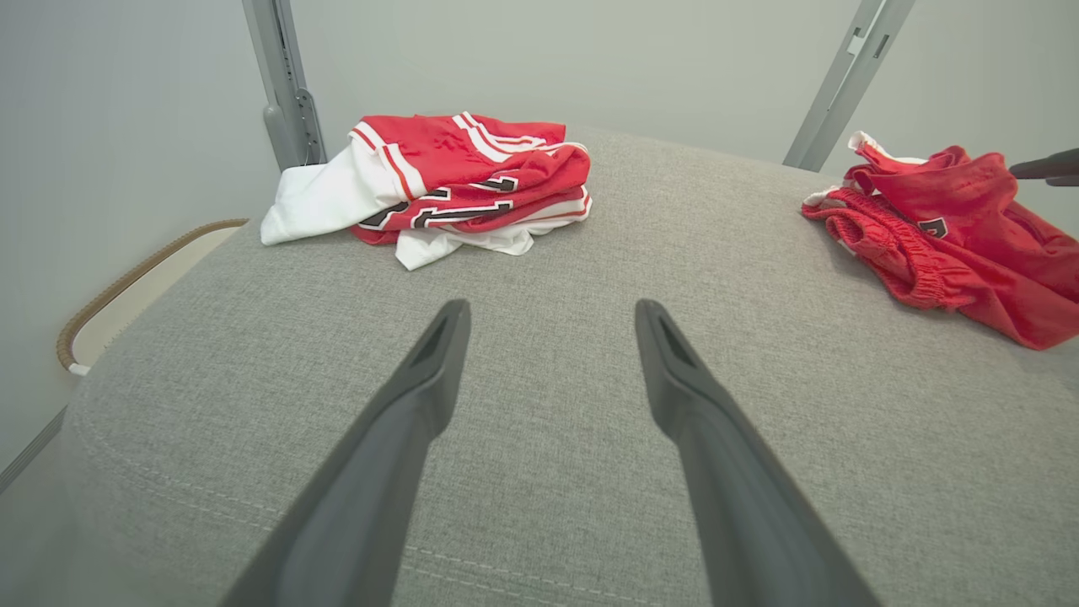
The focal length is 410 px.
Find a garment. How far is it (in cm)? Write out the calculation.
Pixel: (462, 174)
Edges: (276, 197), (583, 184)
Size in the image = sqrt((583 - 276)^2 + (197 - 184)^2) = 307 px
True size: about 21.8 cm
Depth = focal length * true size / size in the image = 410 * 21.8 / 307 = 29.1 cm
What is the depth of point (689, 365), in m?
0.084
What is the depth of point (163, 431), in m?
0.192
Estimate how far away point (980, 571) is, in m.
0.178
